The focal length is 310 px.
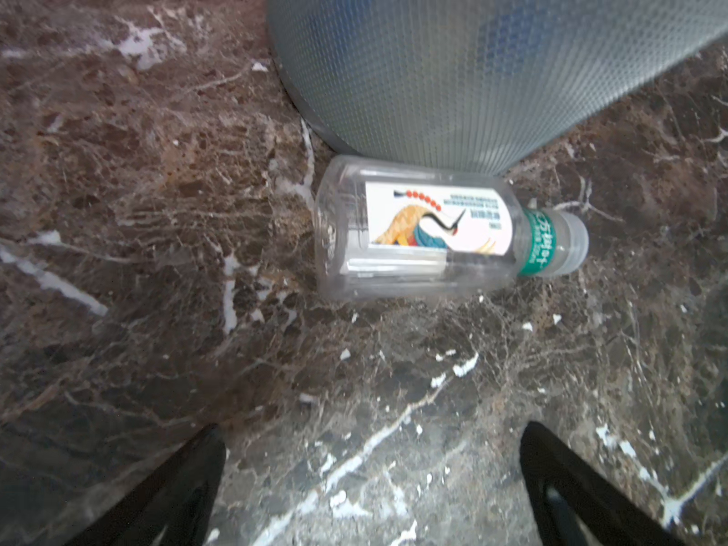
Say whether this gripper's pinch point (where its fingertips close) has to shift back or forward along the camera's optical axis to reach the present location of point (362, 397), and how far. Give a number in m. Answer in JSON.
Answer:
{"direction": "forward", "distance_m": 0.078}

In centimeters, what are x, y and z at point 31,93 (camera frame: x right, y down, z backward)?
(-16.7, -8.5, -15.4)

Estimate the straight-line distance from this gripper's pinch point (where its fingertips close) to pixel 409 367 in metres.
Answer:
0.093

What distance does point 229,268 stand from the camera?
16.6 cm

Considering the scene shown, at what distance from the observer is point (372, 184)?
131 millimetres

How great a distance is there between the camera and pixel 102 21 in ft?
0.559

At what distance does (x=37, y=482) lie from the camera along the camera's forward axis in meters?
0.131

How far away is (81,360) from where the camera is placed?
14.2 cm

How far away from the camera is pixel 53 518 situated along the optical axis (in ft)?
0.426

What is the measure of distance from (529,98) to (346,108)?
0.089 m

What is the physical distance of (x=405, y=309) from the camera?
0.192m

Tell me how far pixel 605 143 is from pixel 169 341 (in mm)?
378

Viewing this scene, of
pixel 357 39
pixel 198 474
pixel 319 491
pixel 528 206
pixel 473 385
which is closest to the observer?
pixel 198 474

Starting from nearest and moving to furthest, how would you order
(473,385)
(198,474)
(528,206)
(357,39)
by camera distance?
(198,474), (357,39), (473,385), (528,206)

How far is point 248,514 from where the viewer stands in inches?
5.87

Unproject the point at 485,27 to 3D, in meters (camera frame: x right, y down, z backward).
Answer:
(0.043, -0.082, -0.106)

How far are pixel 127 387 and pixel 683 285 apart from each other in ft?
1.389

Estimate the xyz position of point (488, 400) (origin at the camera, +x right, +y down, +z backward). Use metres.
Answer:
(0.080, 0.075, -0.197)

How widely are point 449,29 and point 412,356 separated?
15.2 cm

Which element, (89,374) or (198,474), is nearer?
(198,474)

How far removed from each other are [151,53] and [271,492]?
232 mm

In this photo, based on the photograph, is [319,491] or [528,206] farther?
[528,206]

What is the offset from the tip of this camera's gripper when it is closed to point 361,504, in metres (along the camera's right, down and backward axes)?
(-0.002, 0.065, -0.068)

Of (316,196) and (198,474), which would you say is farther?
(316,196)

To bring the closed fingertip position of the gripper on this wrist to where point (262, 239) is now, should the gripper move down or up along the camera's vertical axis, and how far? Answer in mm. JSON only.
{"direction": "up", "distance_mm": 66}

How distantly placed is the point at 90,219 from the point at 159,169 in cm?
3.9

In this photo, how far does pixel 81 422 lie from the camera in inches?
5.42
